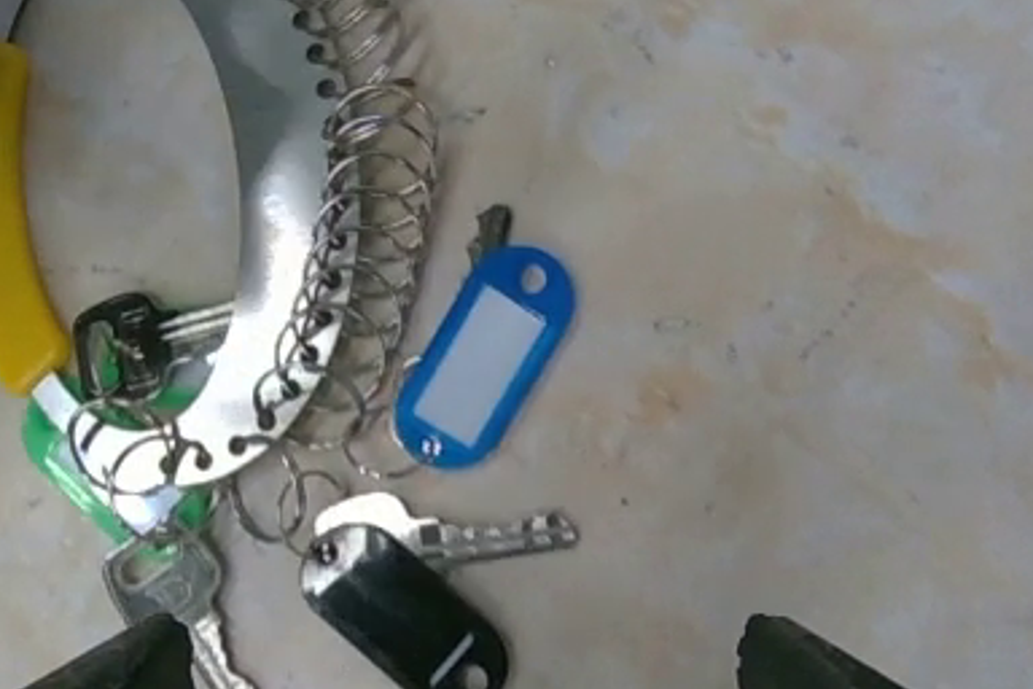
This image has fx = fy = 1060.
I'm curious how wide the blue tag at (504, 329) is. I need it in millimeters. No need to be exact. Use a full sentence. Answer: Edge to edge, the blue tag at (504, 329) spans 22 mm.
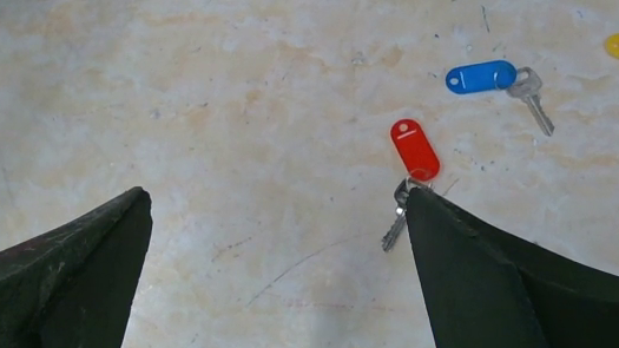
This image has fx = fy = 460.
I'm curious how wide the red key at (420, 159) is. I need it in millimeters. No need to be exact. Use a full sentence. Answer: Edge to edge, the red key at (420, 159) spans 21 mm.
